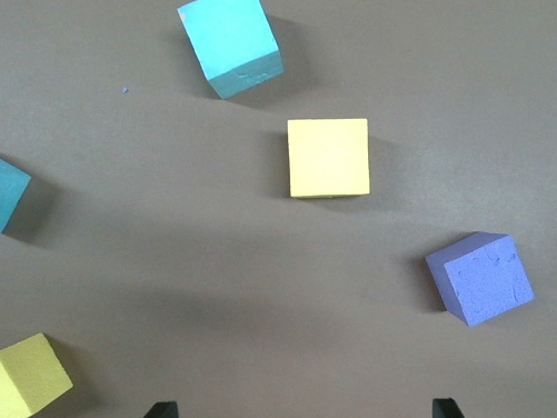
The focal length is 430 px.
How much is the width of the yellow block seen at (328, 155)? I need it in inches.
2.4 in.
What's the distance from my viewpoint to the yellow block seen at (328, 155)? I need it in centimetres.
34.1 cm.
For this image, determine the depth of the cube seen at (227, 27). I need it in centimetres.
33.2 cm.
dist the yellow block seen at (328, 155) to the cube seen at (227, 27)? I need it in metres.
0.126 m.
